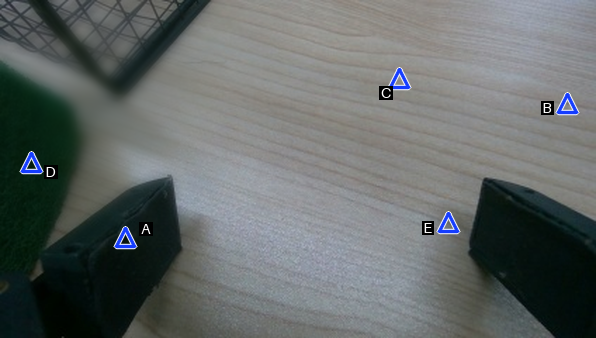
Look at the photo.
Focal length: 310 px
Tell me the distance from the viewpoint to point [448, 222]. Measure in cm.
Around 9.9 cm
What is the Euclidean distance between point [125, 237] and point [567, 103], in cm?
Around 15.9 cm
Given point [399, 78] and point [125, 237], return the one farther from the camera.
Point [399, 78]
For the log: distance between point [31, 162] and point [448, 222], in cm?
Around 13.0 cm
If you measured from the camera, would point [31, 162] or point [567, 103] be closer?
Point [31, 162]
